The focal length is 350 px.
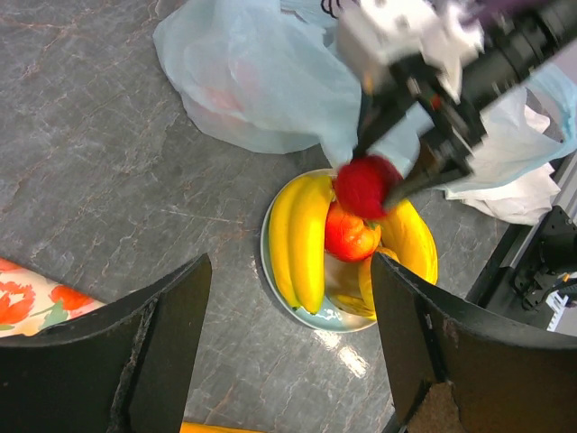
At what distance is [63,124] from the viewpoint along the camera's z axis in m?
0.376

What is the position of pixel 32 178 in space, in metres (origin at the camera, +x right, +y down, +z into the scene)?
(-0.266, -0.040, 0.355)

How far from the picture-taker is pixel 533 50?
8.38 inches

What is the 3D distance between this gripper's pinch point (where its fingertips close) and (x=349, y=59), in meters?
0.122

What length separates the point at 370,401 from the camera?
0.434 m

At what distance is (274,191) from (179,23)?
226 millimetres

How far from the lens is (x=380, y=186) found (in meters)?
0.315

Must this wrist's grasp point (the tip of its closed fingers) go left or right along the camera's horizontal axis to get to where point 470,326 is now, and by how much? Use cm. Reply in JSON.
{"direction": "right", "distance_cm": 3.9}

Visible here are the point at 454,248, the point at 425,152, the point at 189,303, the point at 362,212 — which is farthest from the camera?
the point at 454,248

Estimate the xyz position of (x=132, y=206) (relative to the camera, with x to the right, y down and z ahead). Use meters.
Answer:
(-0.175, -0.013, 0.384)

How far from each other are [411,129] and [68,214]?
41.0cm

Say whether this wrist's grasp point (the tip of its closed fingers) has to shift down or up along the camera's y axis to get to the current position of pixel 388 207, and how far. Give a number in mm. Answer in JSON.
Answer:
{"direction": "up", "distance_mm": 27}

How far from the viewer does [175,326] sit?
0.340ft

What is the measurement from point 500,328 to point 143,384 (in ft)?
0.265

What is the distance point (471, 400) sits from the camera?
0.216 feet

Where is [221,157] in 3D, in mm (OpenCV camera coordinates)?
(-88, -74, 431)

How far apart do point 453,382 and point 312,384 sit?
37.7 cm

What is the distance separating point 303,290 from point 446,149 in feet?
0.693

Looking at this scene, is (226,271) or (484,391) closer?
(484,391)

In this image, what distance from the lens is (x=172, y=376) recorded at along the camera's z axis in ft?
0.333

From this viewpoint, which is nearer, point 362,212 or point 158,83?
point 362,212

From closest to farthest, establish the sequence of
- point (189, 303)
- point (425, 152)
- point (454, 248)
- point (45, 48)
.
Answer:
point (189, 303) < point (425, 152) < point (45, 48) < point (454, 248)

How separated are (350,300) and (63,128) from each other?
362 mm

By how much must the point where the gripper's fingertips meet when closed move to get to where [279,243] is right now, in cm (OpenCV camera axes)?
(-1.3, 0.9, 24.2)

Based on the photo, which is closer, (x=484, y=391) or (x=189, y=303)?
(x=484, y=391)

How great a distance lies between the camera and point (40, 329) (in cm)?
30.7

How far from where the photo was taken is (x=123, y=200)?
1.253 ft
